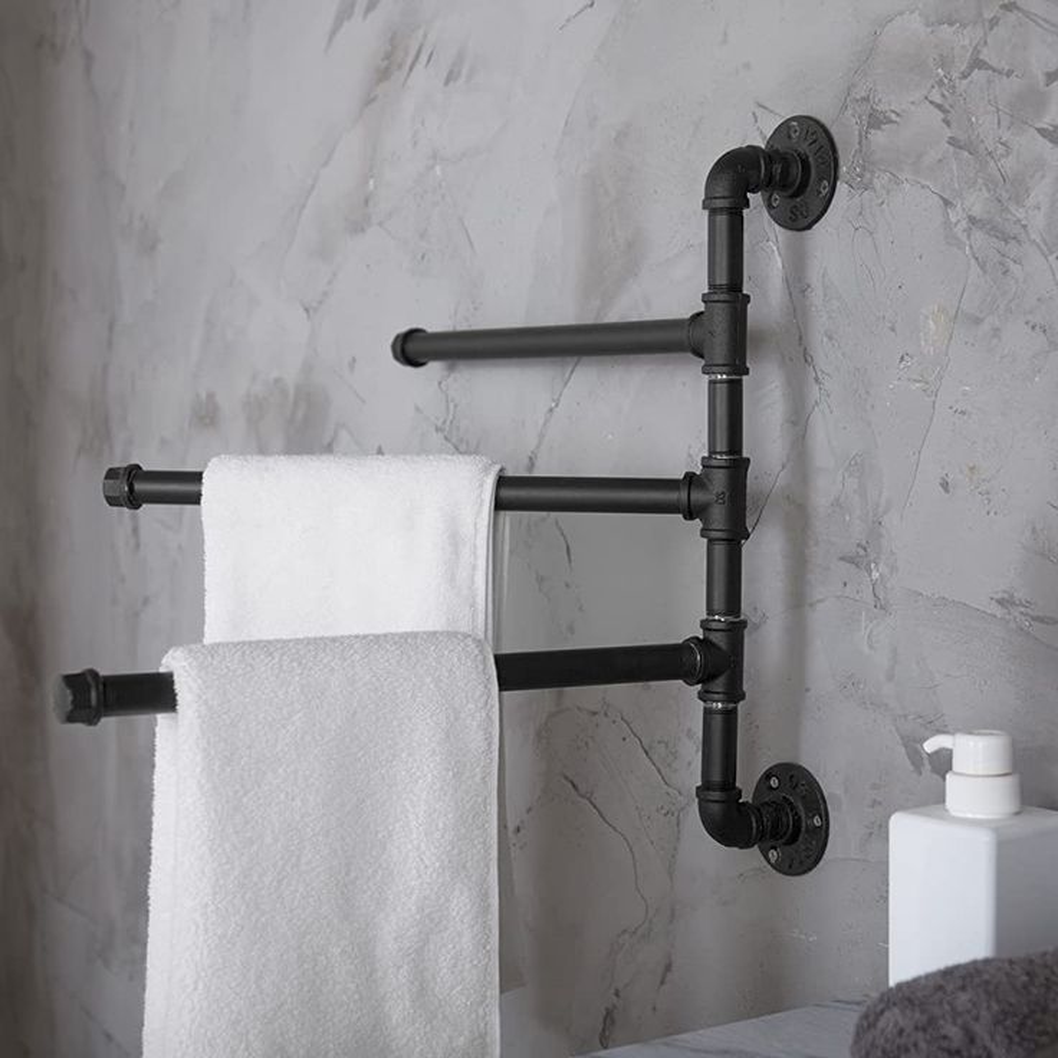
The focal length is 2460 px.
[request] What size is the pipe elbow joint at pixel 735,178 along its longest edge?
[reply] ~0.05 m
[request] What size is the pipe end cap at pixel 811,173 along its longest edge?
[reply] ~0.07 m
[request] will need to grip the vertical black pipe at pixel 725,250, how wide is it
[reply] ~0.02 m
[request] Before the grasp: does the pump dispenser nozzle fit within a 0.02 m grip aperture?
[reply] Nope
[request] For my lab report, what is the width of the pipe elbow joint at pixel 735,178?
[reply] ~0.03 m
